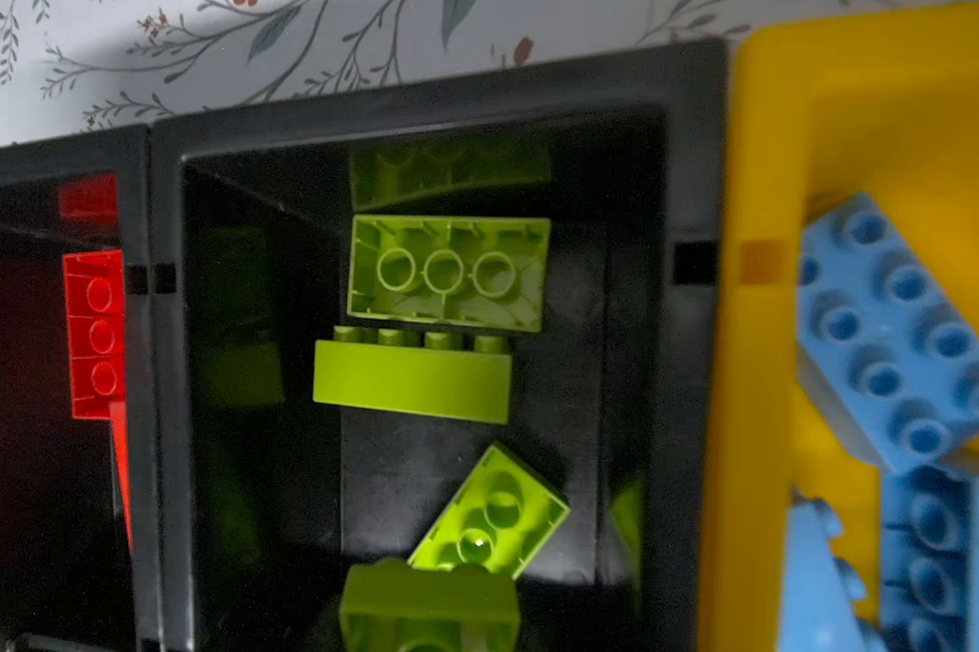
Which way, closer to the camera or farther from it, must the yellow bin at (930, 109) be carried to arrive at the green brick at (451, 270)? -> Farther
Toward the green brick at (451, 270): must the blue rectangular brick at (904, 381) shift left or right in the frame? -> Left
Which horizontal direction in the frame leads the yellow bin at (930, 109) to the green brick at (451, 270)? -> Left
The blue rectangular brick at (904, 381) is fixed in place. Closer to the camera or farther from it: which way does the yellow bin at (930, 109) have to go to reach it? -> Farther
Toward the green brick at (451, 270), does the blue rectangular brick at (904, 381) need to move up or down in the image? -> Up
